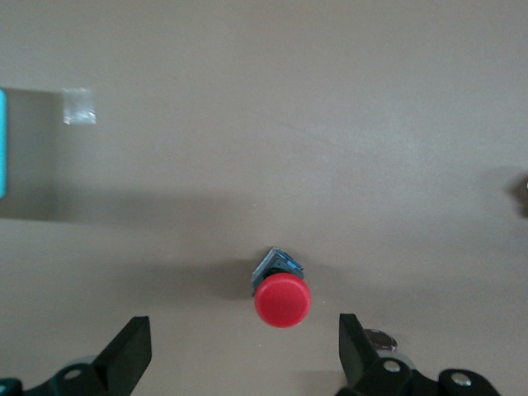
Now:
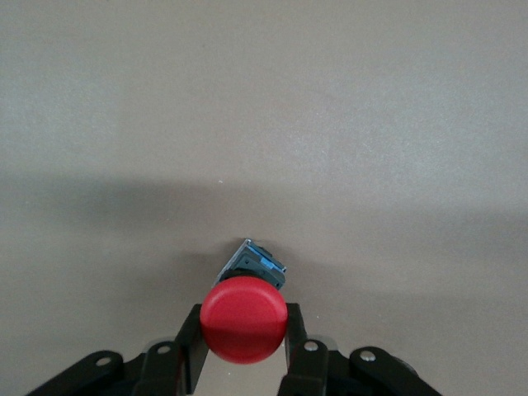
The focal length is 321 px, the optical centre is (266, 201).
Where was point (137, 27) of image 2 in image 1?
[195, 97]
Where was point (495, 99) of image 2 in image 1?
[448, 145]
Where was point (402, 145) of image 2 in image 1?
[383, 178]
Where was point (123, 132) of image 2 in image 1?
[184, 170]
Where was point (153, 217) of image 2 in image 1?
[205, 231]
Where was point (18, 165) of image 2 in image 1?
[108, 195]
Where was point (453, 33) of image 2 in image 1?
[417, 99]
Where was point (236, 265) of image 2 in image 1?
[271, 265]
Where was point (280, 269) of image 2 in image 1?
[299, 268]
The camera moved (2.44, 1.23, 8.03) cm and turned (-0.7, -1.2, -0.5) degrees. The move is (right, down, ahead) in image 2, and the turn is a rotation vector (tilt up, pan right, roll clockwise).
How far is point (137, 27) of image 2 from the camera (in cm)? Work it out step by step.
Same point in image 1: (195, 97)
Lens distortion: small
With the camera's turn undone = (195, 97) rotated by (0.7, 1.2, 0.5) degrees = (203, 93)
Parallax in x = 203 - 137 = 66 px
Pixels from centre = 203 - 266 = -63 px
Depth = (focal length · move right - pixels from centre · move ahead) / parallax = (321 · 2.44 - (-63) · 8.03) / 66 = (783.24 - (-505.89)) / 66 = 1289.13 / 66 = 19.5 cm
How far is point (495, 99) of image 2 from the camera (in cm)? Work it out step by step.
Same point in image 1: (448, 145)
Lens distortion: small
With the camera's turn undone = (448, 145) rotated by (0.7, 1.2, 0.5) degrees = (458, 142)
Parallax in y = 142 - 99 = 43 px
Pixels from centre = 142 - 201 = -59 px
Depth = (focal length · move down - pixels from centre · move ahead) / parallax = (321 · 1.23 - (-59) · 8.03) / 43 = (394.83 - (-473.77)) / 43 = 868.6 / 43 = 20.2 cm
